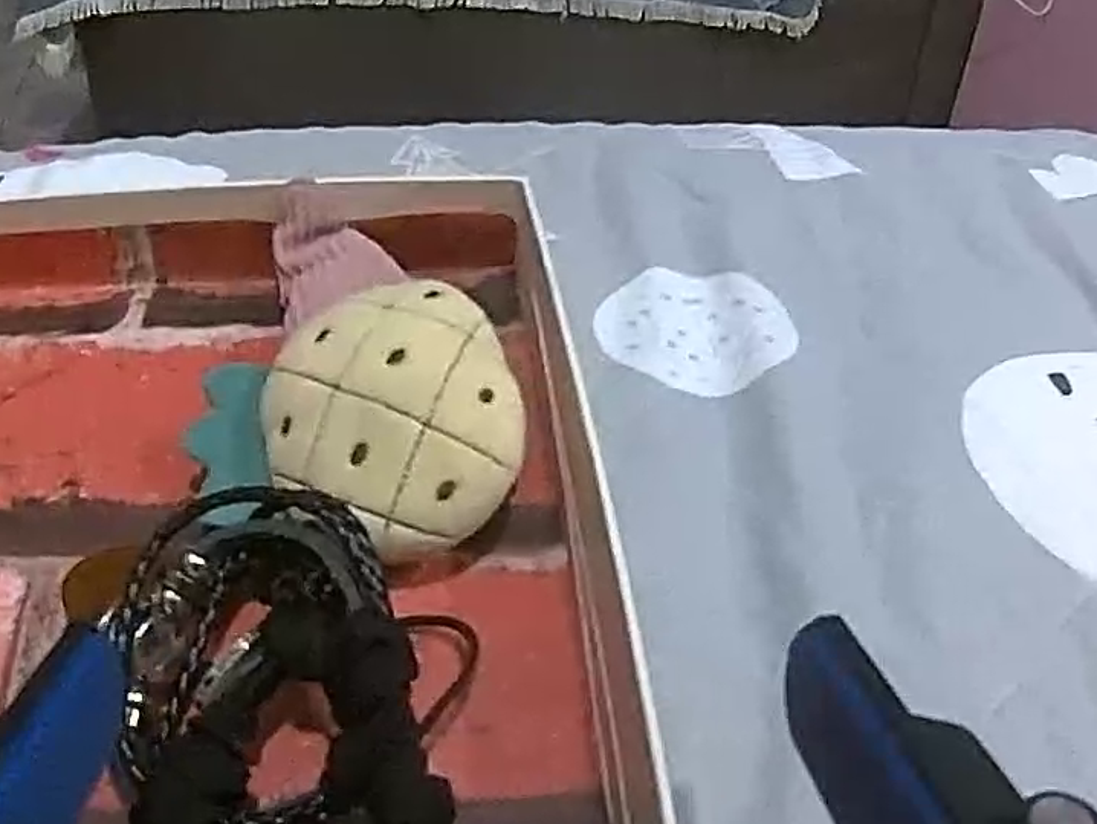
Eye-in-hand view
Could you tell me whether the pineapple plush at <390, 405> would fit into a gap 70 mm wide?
Yes.
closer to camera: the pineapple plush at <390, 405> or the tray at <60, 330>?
The pineapple plush.
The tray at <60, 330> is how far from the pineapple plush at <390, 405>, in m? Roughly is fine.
0.13 m.
